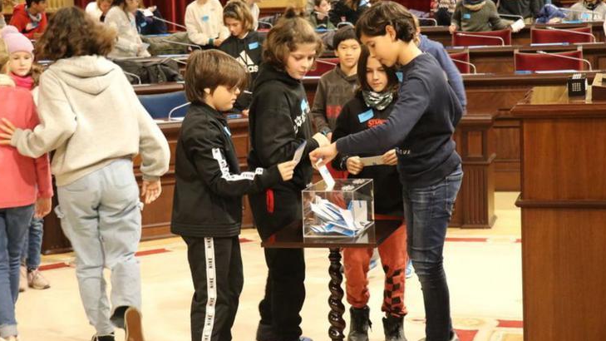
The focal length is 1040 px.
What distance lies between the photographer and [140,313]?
4165 millimetres

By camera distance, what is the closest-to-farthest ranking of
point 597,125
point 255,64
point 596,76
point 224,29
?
point 597,125 → point 596,76 → point 255,64 → point 224,29

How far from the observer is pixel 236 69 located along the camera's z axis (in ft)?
12.6

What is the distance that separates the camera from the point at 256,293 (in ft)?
17.8

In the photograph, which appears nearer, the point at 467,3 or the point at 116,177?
the point at 116,177

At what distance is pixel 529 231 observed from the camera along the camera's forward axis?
3.36 metres

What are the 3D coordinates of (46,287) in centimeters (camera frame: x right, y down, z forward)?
(-141, 64, 571)

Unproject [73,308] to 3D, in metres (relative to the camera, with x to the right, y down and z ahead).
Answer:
(-1.17, 0.70, 5.30)

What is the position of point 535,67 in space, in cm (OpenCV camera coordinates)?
(207, -91, 916)

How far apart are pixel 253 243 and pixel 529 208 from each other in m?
3.49

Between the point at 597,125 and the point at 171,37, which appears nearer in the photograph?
the point at 597,125

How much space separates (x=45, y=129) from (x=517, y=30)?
323 inches

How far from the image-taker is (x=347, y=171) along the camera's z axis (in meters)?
4.69

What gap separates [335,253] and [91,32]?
1.44 metres

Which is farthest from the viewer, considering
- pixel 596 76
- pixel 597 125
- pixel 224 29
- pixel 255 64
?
pixel 224 29

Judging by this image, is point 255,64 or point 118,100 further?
point 255,64

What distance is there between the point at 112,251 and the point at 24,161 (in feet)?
1.73

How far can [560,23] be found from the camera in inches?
456

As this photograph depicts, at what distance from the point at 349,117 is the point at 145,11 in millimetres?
9655

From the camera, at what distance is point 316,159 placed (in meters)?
3.48

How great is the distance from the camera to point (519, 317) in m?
4.77

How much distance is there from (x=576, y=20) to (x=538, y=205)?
31.1 feet

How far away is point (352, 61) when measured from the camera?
4951 millimetres
